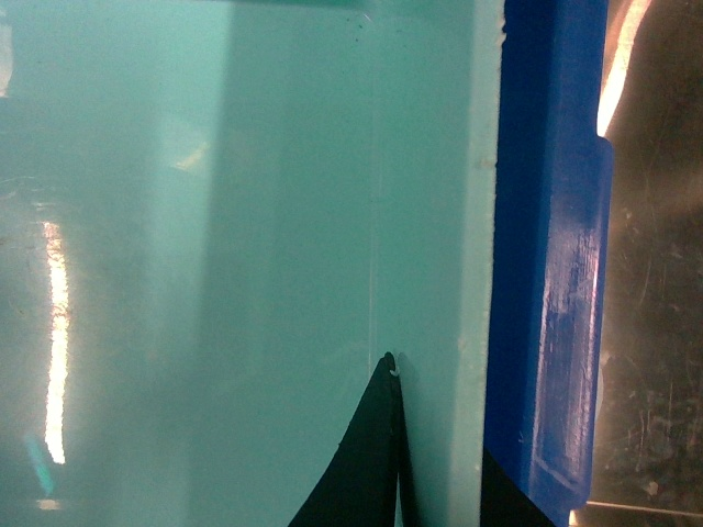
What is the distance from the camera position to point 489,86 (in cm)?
6.4

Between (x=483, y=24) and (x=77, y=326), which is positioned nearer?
(x=483, y=24)

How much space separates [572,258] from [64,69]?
0.589ft

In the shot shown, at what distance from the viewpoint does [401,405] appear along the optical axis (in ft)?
0.276

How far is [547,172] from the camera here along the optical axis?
12.8 cm

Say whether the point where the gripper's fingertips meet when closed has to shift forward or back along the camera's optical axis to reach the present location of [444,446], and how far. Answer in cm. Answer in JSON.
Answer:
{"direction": "back", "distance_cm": 3.1}

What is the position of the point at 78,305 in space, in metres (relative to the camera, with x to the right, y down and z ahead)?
(-0.097, 0.011, 0.153)

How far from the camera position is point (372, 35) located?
160 millimetres

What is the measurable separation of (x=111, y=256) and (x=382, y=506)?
133mm

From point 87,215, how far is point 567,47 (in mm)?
164

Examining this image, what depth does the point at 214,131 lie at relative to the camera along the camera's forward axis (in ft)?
0.506

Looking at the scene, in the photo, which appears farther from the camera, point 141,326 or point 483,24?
point 141,326

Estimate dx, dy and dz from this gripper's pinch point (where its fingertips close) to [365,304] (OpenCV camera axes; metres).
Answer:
(-0.006, -0.012, 0.056)

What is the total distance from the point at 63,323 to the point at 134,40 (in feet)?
0.338

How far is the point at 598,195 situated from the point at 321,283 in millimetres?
93

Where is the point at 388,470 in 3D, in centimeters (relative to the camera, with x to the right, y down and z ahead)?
(0.5, 3.1, 6.8)

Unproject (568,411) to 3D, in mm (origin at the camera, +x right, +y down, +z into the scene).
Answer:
(61, 40, 126)

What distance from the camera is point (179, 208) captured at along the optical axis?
0.154m

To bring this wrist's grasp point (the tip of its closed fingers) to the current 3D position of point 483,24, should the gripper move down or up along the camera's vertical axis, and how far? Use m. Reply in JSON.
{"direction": "up", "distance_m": 0.060}

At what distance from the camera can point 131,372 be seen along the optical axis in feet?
0.505

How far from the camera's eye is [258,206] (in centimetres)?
15.7

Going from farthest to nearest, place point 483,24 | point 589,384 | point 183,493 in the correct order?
1. point 183,493
2. point 589,384
3. point 483,24

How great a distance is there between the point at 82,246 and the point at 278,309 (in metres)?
0.071

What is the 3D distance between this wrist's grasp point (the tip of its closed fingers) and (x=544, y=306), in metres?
0.053

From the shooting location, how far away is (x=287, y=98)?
157mm

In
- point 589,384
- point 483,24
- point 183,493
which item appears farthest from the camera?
point 183,493
